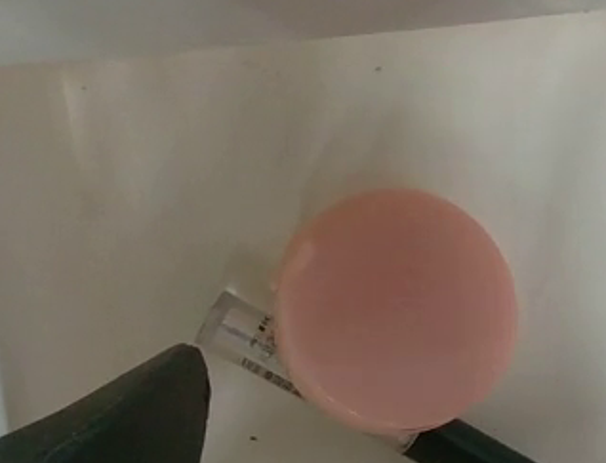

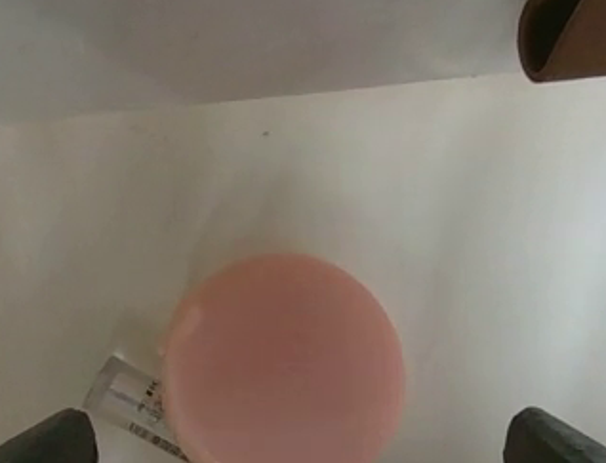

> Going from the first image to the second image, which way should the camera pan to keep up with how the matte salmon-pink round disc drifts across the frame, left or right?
Left
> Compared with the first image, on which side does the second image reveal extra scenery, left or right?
Right
